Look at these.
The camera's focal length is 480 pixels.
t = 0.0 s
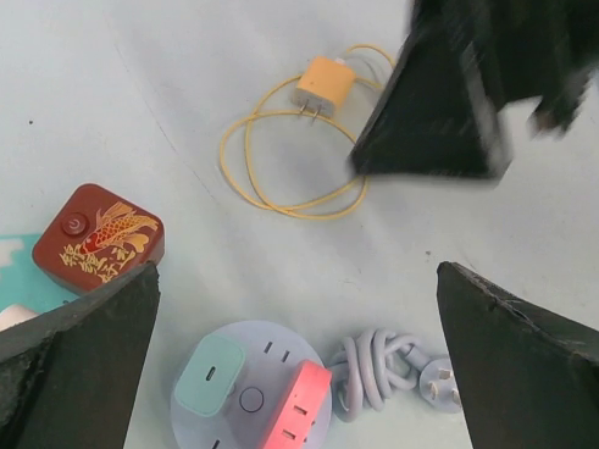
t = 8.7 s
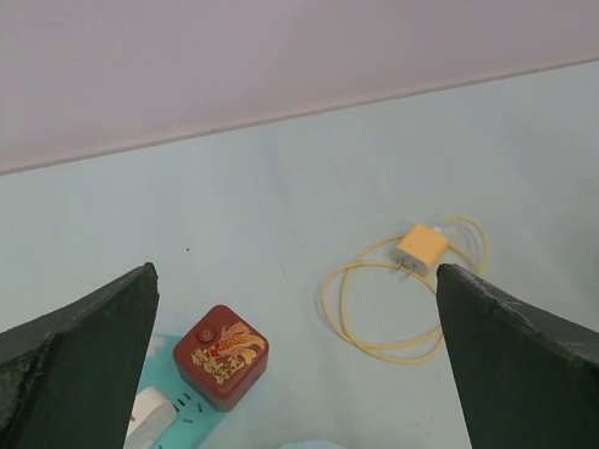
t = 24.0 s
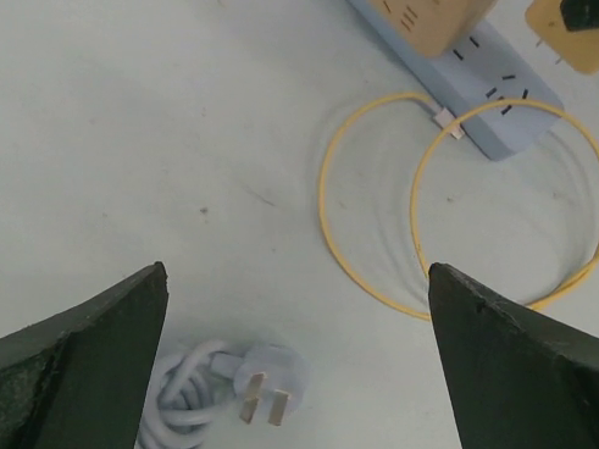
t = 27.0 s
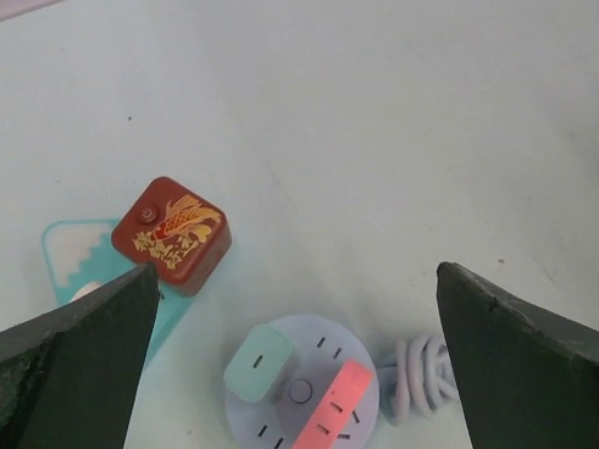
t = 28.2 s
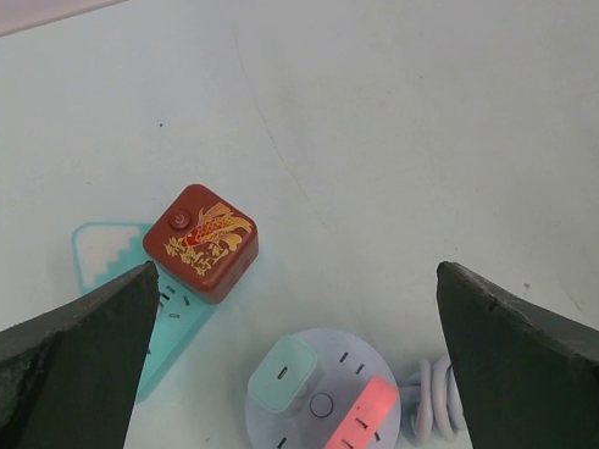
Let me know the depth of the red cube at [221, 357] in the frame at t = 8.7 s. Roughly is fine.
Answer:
approximately 0.35 meters
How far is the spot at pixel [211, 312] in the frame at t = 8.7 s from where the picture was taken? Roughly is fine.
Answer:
approximately 0.38 meters
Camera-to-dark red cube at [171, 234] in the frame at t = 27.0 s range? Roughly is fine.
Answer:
approximately 0.29 meters
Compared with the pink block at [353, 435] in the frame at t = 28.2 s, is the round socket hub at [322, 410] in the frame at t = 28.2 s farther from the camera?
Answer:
yes
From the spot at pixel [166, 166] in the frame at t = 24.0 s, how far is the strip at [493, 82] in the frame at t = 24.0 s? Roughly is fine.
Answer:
approximately 0.19 meters
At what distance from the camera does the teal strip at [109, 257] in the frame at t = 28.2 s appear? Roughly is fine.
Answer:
approximately 0.35 meters
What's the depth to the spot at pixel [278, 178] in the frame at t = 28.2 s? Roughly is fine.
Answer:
approximately 0.42 meters
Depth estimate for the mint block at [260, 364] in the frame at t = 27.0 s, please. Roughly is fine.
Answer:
approximately 0.28 meters
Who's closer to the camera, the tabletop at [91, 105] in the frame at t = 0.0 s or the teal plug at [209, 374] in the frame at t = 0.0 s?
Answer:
the teal plug
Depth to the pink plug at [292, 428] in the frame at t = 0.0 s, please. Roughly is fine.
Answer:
approximately 0.24 meters
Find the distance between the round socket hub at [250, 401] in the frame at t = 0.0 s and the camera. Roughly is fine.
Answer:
approximately 0.30 meters
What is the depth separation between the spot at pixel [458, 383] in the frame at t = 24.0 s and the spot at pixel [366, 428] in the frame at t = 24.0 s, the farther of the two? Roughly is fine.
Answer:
approximately 0.14 meters
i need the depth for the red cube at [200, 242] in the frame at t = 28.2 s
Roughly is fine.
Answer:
approximately 0.30 meters
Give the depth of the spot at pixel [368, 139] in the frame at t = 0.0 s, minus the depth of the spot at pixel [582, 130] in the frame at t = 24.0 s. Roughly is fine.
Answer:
-0.04 meters
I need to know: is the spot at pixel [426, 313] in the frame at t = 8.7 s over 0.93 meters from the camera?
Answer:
no
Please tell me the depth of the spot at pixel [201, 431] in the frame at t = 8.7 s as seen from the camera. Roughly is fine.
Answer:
approximately 0.38 meters
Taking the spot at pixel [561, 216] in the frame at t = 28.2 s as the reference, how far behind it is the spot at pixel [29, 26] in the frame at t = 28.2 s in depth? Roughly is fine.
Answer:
approximately 0.19 meters
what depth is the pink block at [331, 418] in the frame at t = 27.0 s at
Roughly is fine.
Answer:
approximately 0.24 meters
